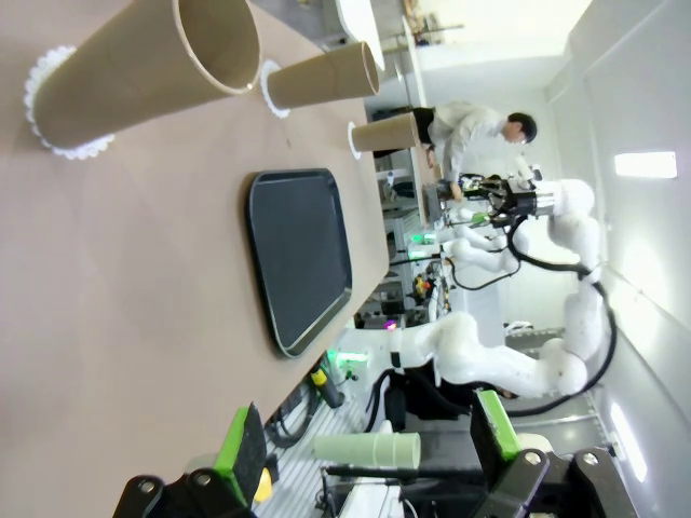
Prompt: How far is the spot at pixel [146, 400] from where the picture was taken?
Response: Relative to the camera, the spot at pixel [146, 400] sits at a depth of 29.7 centimeters.

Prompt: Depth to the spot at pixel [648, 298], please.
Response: Measured from the camera, the spot at pixel [648, 298] is 242.3 centimeters away.

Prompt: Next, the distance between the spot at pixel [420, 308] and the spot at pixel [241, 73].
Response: Measured point to point, the spot at pixel [420, 308] and the spot at pixel [241, 73] are 256.8 centimeters apart.

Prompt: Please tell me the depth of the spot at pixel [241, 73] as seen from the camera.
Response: The range from the camera to the spot at pixel [241, 73] is 21.8 centimeters.

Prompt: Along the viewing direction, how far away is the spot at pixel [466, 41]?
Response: The spot at pixel [466, 41] appears at a camera distance of 346.3 centimeters.

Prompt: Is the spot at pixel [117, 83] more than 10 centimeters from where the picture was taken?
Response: yep

